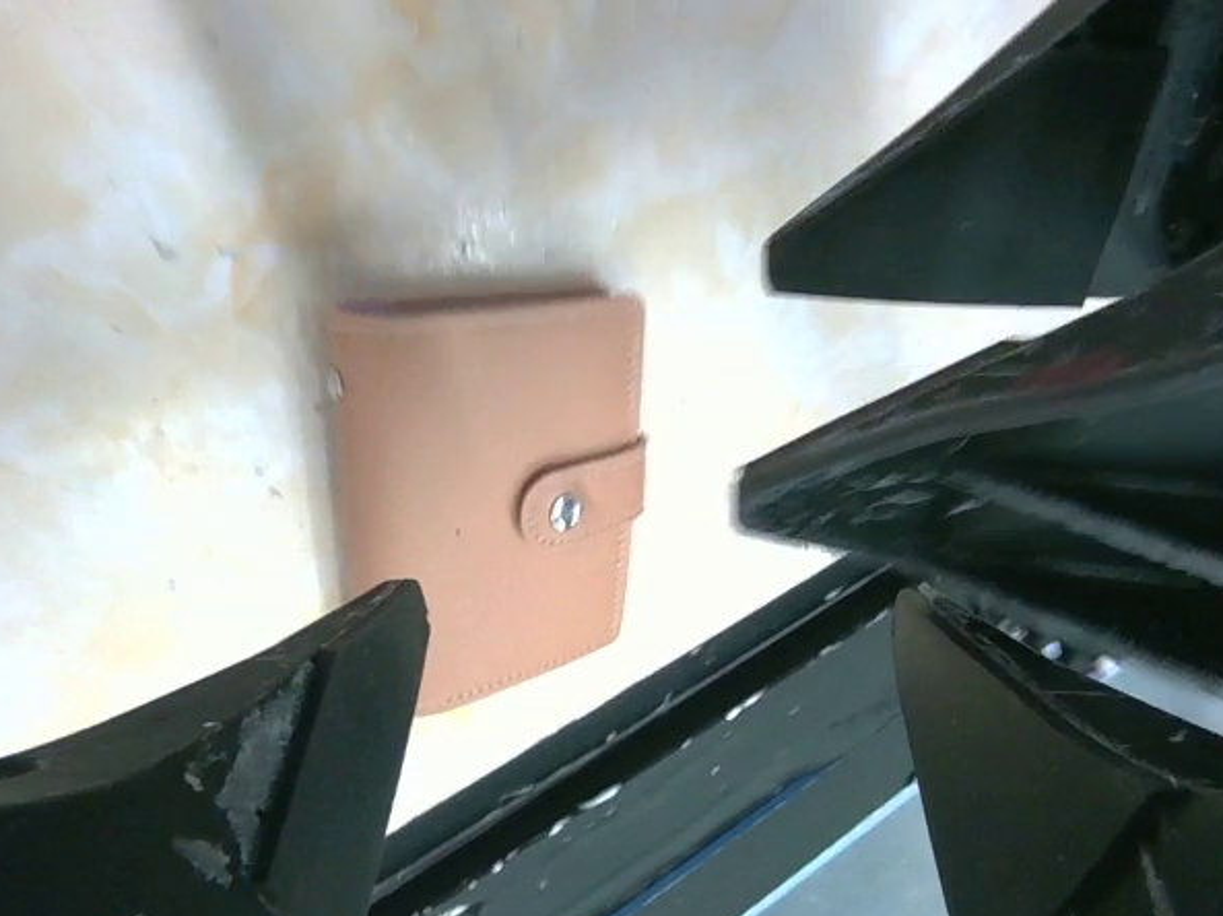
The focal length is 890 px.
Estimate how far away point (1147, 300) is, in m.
0.099
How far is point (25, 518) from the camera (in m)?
0.181
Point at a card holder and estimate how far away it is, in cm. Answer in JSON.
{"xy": [487, 438], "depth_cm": 21.0}
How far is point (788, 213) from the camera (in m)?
0.257
